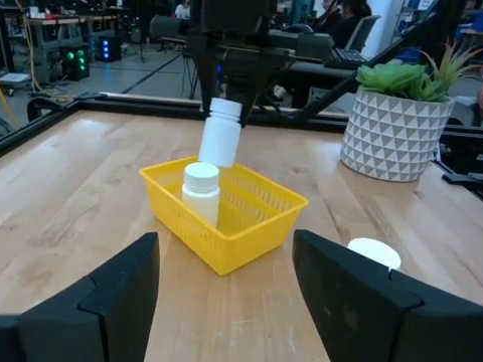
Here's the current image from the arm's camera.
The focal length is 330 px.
tcp to the white pill bottle @ (x=220, y=131) along the approach axis, how far
Use inches. Return JSON.
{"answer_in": 10.0}
